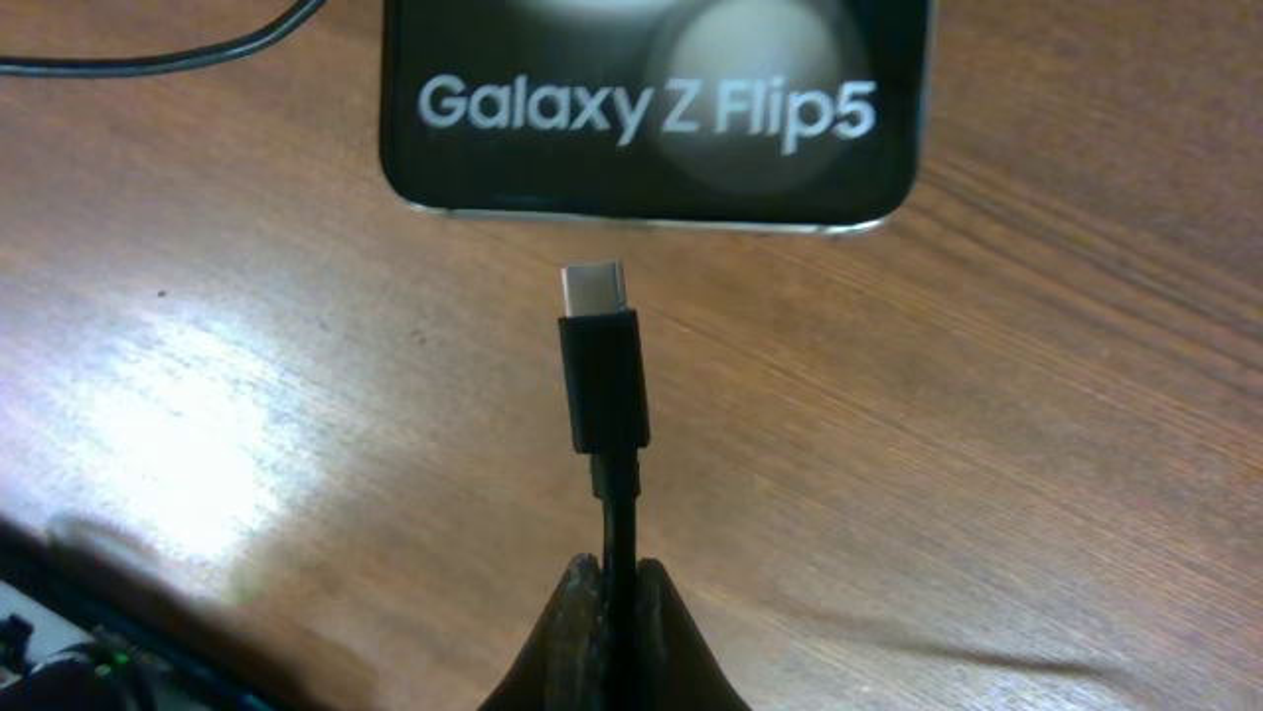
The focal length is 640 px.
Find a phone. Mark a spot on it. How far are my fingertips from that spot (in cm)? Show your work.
Where the fingertips would meet: pixel (624, 589), depth ≈ 9.5 cm
Phone: pixel (713, 111), depth ≈ 7.4 cm
Forward = object depth - fingertip depth = 7.4 - 9.5 = -2.1 cm
Right of the fingertips ≈ 1.0 cm
Down from the fingertips ≈ -6.3 cm
Distance = √(forward² + right² + down²) = √((-2.1)² + 1.0² + (-6.3)²) = 6.7 cm
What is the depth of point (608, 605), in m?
0.08
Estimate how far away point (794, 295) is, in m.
0.27
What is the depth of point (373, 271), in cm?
30.3
